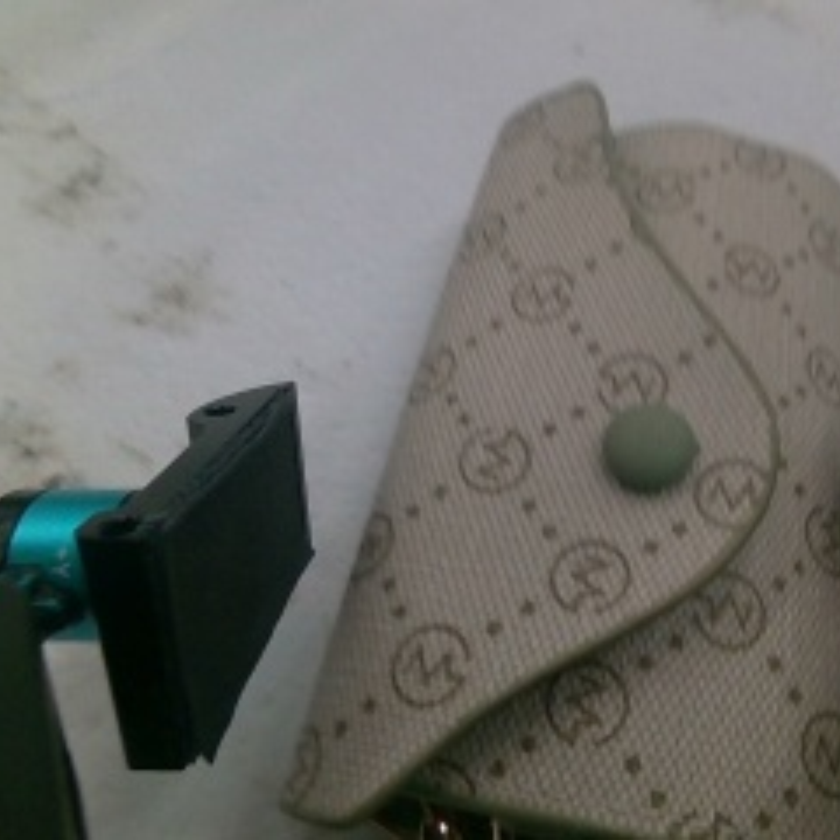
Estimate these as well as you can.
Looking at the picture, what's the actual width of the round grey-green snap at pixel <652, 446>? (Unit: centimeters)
It measures about 1.1 centimeters.
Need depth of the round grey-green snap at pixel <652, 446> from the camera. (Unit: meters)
Approximately 0.085 meters.
